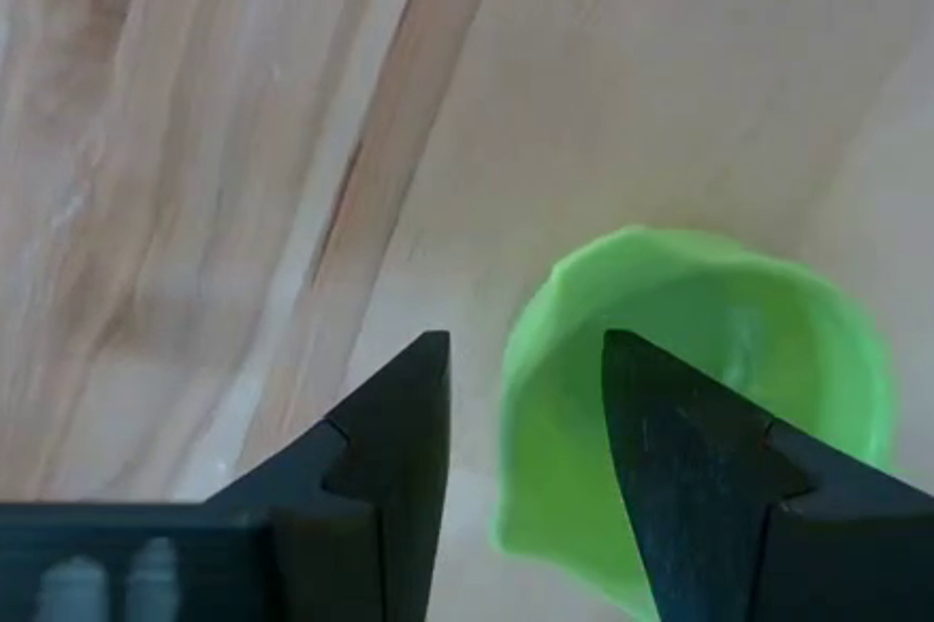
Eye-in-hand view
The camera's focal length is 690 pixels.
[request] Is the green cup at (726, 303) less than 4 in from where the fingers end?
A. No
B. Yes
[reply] B.
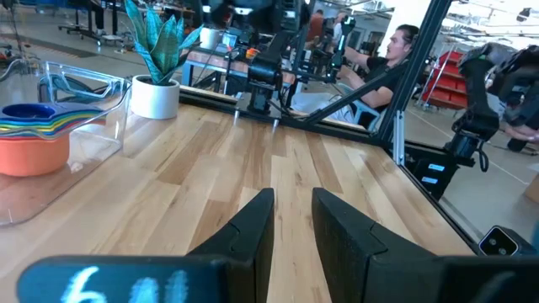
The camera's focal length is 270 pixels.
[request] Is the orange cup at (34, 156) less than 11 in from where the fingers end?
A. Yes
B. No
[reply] B.
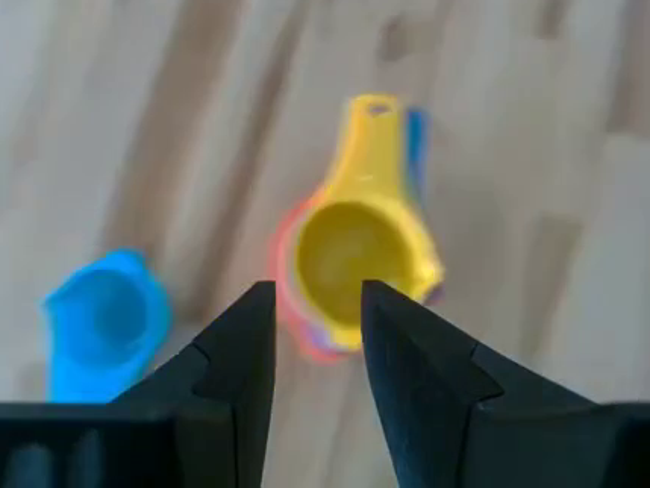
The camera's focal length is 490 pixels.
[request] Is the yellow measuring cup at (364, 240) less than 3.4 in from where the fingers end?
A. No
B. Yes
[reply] A.
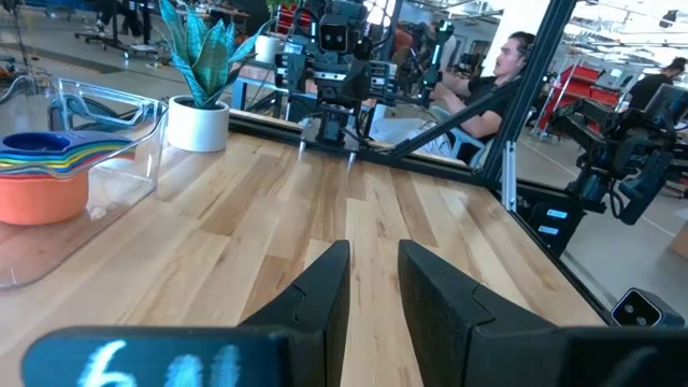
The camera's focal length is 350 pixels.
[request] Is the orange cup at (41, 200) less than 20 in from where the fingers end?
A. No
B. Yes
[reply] B.
